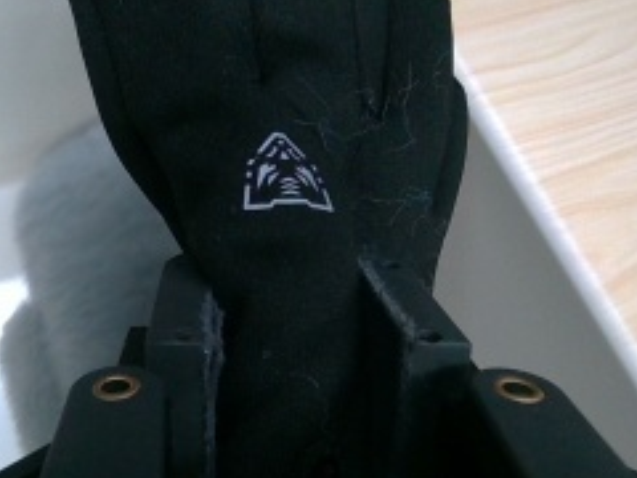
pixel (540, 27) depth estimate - 42.5 cm.
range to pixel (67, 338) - 24.6 cm.
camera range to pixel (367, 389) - 9.3 cm.
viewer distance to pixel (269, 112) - 10.6 cm.
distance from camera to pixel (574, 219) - 36.2 cm.
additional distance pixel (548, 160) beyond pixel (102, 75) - 26.5 cm.
